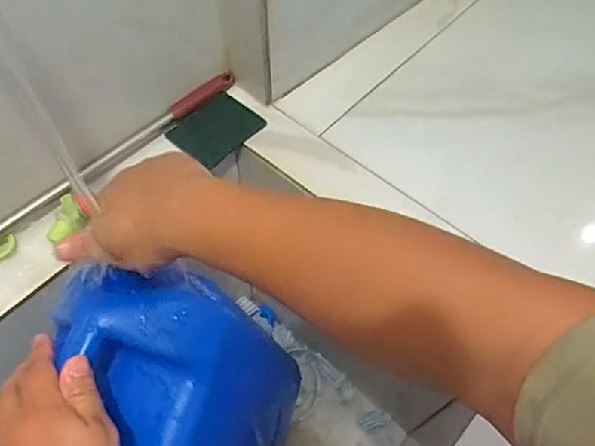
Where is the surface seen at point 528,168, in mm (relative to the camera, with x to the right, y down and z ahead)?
(343, -81, 782)

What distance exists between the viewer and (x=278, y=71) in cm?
65.4

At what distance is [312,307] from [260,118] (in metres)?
0.415

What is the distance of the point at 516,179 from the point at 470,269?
579 millimetres

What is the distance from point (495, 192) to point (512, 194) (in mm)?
24

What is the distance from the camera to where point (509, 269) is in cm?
27.6

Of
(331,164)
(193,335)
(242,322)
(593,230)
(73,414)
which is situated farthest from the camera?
(593,230)

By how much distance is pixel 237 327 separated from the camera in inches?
18.92

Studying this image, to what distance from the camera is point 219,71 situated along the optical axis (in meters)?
0.690

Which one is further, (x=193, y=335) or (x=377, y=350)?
(x=193, y=335)

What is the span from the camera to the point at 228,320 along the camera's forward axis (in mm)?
463

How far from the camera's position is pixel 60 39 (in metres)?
0.503

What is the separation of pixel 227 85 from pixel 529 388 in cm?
56.3

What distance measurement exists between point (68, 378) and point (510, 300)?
1.011 feet

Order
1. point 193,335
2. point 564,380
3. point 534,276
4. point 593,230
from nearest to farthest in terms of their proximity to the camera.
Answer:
point 564,380, point 534,276, point 193,335, point 593,230

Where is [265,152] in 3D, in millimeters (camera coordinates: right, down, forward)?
(-40, -87, 646)

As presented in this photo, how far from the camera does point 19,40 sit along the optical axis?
47.2cm

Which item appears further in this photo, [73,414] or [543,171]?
[543,171]

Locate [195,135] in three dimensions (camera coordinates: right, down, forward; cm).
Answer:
(-12.7, -10.9, 65.6)

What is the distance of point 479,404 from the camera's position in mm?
268

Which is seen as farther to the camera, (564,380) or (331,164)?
(331,164)

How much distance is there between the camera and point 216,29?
0.644m

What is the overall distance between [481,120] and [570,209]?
18.7 cm
